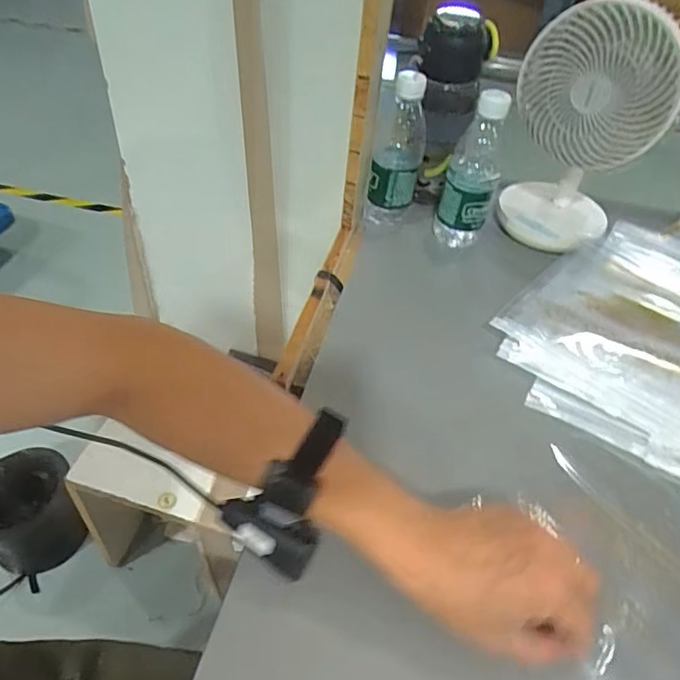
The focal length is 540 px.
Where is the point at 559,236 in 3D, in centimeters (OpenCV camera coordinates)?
(26.3, -12.4, 65.9)

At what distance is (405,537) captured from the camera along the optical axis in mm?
336

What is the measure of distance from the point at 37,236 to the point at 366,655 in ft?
6.068

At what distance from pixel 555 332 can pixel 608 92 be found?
243 mm

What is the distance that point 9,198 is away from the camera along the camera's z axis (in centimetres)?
180.7

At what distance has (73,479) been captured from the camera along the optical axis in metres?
0.805

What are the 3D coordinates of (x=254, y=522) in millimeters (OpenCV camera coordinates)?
(-58, 124, 364)

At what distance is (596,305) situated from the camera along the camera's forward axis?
22.09 inches

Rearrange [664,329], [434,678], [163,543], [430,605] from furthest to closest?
[163,543], [664,329], [434,678], [430,605]

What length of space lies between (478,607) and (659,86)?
50.9 centimetres

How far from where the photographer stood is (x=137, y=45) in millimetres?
797

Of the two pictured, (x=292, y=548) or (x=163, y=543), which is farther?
(x=163, y=543)

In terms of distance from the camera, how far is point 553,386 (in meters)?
0.520

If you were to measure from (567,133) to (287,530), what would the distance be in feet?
1.686

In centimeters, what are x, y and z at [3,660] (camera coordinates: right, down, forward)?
(-29.2, 27.8, 45.7)

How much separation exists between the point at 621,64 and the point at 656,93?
0.149ft

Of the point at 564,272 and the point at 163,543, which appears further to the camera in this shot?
the point at 163,543

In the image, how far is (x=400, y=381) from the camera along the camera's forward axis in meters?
0.550

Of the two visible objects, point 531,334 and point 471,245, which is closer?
point 531,334

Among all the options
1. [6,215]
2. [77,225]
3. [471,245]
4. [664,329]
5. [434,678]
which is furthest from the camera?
[77,225]

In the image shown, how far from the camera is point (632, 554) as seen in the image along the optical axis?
41.9cm

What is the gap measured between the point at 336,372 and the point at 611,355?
0.840 ft

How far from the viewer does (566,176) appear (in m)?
0.704
